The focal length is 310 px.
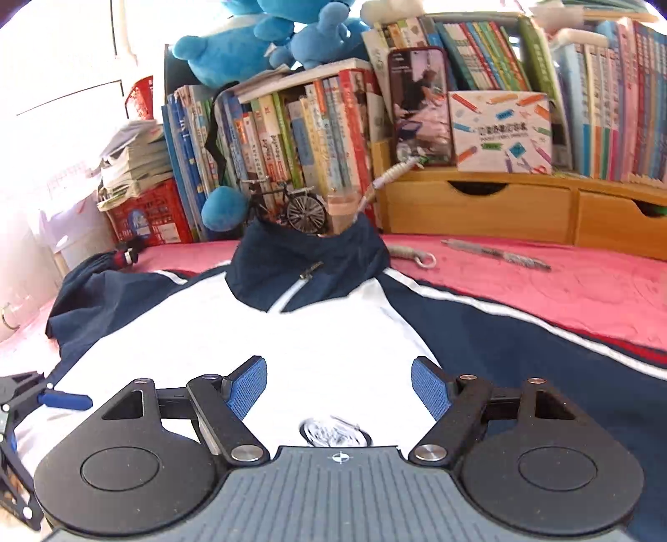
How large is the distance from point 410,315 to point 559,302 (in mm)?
147

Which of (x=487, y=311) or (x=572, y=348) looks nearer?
(x=572, y=348)

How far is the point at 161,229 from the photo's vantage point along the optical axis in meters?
0.574

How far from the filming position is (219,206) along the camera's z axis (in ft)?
1.512

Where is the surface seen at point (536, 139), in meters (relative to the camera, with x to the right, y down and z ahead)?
(0.216, -0.163, 0.267)

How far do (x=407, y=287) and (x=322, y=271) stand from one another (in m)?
0.109

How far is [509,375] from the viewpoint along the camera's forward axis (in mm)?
173

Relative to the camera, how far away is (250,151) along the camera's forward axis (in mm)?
462

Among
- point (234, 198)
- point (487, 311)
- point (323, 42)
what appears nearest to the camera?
point (487, 311)

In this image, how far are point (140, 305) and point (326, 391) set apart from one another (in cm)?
28.4

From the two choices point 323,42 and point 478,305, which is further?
point 323,42

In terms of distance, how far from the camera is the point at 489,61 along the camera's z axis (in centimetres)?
29.0

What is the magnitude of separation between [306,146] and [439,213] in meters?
0.234

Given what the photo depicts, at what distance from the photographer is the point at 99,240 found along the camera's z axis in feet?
2.162

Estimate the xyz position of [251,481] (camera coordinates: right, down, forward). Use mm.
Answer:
(-17, 36, 49)

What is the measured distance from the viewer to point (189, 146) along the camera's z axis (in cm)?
45.4

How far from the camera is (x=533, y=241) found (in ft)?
1.072

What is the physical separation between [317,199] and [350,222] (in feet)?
0.239

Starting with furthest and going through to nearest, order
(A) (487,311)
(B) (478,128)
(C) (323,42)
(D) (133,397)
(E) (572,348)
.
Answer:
(C) (323,42) → (B) (478,128) → (A) (487,311) → (E) (572,348) → (D) (133,397)

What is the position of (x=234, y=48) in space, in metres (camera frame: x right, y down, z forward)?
(-0.161, -0.363, 0.356)

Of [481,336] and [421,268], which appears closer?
[481,336]

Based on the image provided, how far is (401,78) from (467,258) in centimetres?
24.7

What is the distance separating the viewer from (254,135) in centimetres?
44.1
